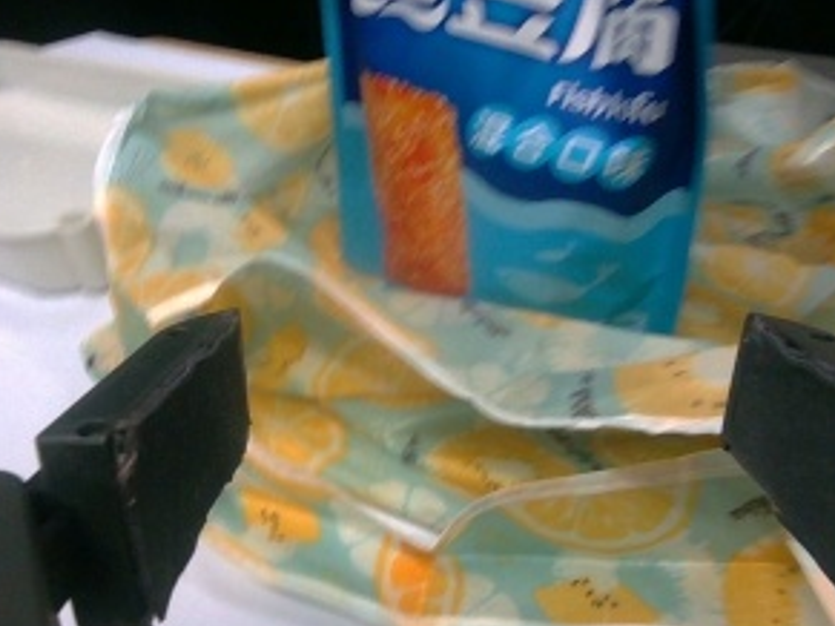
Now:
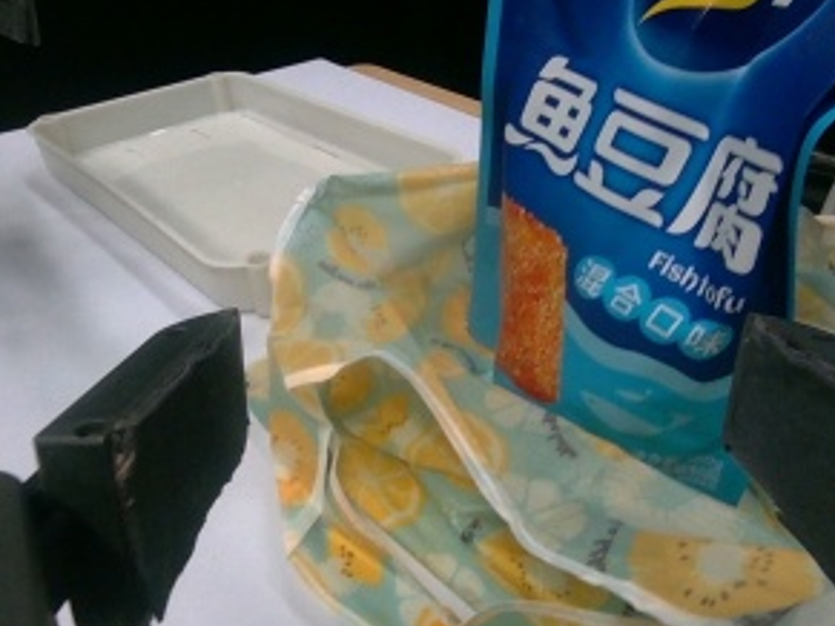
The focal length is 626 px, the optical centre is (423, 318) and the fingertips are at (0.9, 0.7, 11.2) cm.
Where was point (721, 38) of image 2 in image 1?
out of view
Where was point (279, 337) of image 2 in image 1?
[126, 278]
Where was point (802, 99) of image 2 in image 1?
out of view
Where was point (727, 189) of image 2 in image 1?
out of view
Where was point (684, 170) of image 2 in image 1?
out of view
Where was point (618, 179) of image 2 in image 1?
[500, 11]
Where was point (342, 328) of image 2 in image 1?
[208, 247]
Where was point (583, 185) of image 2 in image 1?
[460, 31]
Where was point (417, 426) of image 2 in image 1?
[319, 353]
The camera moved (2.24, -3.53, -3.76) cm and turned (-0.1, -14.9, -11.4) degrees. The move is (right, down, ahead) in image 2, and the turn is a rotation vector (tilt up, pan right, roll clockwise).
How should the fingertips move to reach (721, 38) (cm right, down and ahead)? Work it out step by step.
Match in image 1: out of view, so can't triangulate
Depth ≈ 18.8 cm
Right of the camera = (x − centre x) × depth ÷ focal length = (721 − 423) × 18.8 ÷ 626 = 8.9 cm
Down from the camera = (y − centre y) × depth ÷ focal length = (38 − 318) × 18.8 ÷ 626 = -8.4 cm
Offset = (right, down, depth) − fingertips = (8.9, -8.4, 18.8) − (0.9, 0.7, 11.2) = (8.0, -9.1, 7.6) cm
Between the fingers? no
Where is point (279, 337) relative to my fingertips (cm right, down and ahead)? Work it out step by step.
Match in image 1: (126, 278)
Lens distortion: small
With the camera's turn undone = (126, 278) rotated by (0.1, 14.9, 11.4) degrees = (319, 242)
Shift in y = 242 − 337 = -95 px
Pixels from centre = 242 − 318 = -76 px
Depth = (focal length × move down − pixels from centre × move ahead) ÷ shift = (626 × (-3.53) − (-76) × (-3.76)) ÷ (-95) = (-2209.78 − 285.76) ÷ (-95) = -2495.54 ÷ (-95) = 26.3 cm
Right of the camera = (x − centre x) × depth ÷ focal length = (279 − 423) × 26.3 ÷ 626 = -6.0 cm
Down from the camera = (y − centre y) × depth ÷ focal length = (337 − 318) × 26.3 ÷ 626 = 0.8 cm
Offset = (right, down, depth) − fingertips = (-6.0, 0.8, 26.3) − (0.9, 0.7, 11.2) = (-6.9, 0.1, 15.1) cm
Between the fingers? no
